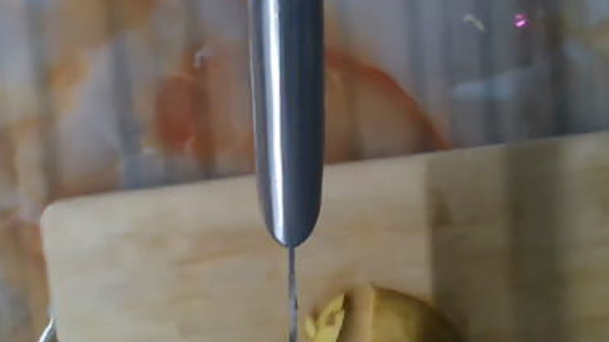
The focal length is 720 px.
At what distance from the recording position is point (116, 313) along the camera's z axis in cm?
36.8

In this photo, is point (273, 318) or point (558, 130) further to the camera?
point (558, 130)

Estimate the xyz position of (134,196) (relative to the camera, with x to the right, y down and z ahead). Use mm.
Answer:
(-86, 13, 368)

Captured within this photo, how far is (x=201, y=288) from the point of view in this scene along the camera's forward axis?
1.219ft

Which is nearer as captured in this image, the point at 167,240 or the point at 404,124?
the point at 167,240

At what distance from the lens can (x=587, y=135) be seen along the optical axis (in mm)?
392

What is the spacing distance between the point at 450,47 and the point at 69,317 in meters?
0.25

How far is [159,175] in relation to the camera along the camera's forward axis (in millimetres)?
386

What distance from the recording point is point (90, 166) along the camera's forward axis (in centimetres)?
38.3

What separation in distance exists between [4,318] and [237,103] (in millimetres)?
165

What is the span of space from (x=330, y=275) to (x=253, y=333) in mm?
50

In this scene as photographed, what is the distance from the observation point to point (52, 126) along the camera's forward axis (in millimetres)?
380

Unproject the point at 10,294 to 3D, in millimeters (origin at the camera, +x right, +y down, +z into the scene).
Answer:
(-153, 64, 380)

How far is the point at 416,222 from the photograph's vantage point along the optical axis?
38.1 centimetres

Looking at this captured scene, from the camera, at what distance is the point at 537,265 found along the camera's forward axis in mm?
388

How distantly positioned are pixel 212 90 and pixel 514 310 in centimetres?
20.0

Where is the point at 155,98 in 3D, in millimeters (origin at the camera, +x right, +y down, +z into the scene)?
(-79, -38, 385)

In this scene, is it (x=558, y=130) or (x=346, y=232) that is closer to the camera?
(x=346, y=232)

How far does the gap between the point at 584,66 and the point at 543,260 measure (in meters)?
0.11

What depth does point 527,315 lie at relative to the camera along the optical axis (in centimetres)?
38.9

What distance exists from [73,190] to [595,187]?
0.28 metres
